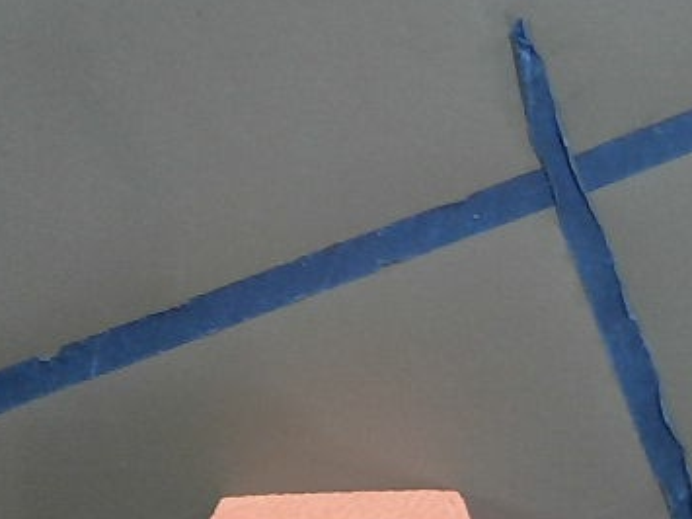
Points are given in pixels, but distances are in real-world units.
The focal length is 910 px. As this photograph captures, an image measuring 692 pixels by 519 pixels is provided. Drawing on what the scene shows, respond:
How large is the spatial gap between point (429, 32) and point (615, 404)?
10.3 centimetres

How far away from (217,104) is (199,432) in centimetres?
8.0

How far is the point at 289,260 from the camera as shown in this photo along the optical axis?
22.3cm

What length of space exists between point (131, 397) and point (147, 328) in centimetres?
1.7

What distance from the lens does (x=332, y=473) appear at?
22.5 centimetres

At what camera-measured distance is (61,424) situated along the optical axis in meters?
0.226

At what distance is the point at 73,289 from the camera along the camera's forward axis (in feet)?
0.737

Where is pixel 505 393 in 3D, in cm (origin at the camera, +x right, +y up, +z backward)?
(4.0, -3.3, -22.3)

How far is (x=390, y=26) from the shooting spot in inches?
8.70

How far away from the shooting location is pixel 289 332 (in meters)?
0.224

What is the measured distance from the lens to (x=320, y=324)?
0.224 metres

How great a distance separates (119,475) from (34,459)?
0.021 meters

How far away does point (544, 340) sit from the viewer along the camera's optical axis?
0.223 meters

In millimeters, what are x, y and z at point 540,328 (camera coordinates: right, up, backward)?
(48, -17, -223)

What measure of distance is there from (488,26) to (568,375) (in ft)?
0.290

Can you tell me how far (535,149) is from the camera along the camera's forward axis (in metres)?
0.221

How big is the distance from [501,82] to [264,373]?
92 millimetres

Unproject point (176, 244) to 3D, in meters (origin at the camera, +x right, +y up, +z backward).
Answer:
(-0.041, 0.004, -0.224)
